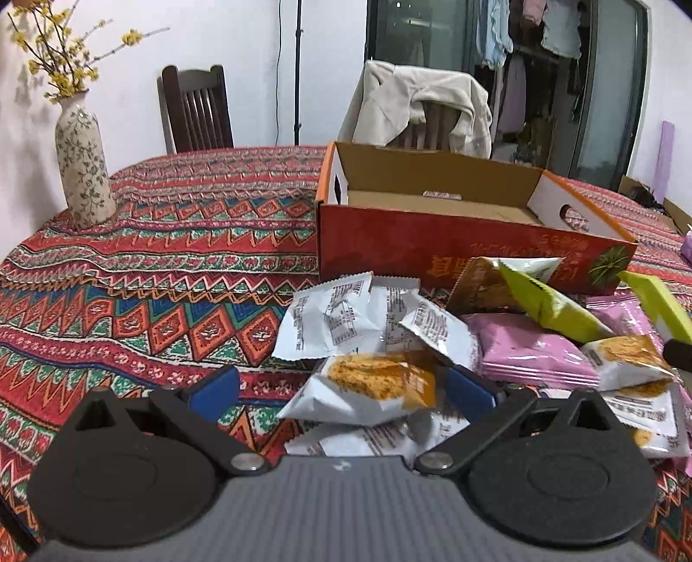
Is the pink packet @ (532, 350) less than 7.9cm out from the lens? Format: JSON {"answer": false}
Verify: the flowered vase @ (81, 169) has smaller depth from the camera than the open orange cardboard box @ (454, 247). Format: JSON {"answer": false}
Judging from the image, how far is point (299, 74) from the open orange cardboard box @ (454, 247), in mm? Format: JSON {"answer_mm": 1714}
